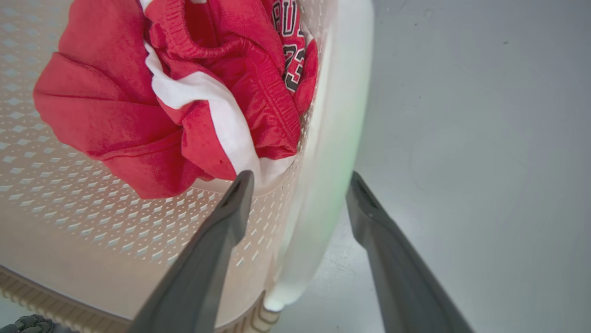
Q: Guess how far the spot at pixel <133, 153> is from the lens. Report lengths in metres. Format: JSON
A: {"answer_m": 0.186}
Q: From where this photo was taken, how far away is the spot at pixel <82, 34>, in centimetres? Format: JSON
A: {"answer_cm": 17.2}
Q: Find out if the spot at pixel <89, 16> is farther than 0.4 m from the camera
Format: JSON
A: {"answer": false}
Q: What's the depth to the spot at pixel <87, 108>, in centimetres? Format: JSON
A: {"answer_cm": 17.1}
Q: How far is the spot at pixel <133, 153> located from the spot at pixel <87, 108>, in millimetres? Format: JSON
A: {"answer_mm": 46}
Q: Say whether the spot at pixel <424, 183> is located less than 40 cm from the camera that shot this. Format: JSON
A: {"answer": true}
